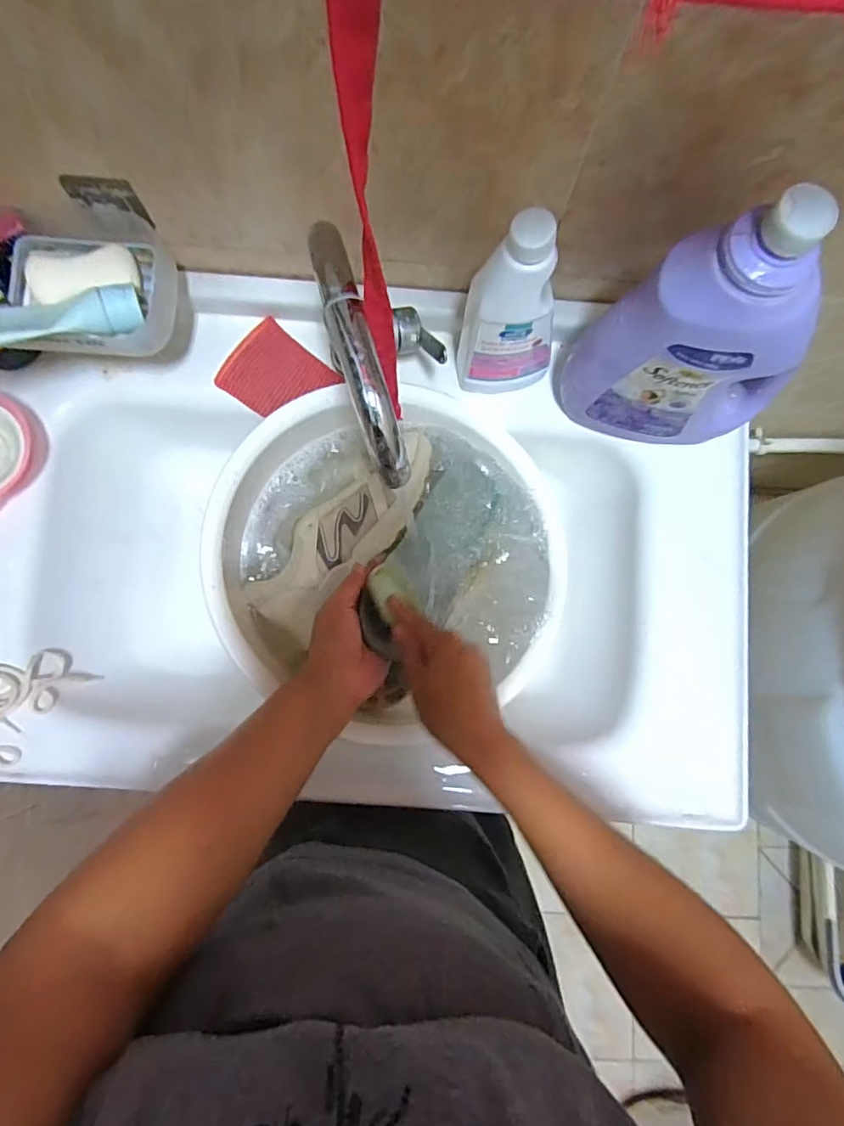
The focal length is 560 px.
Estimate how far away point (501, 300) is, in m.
0.45
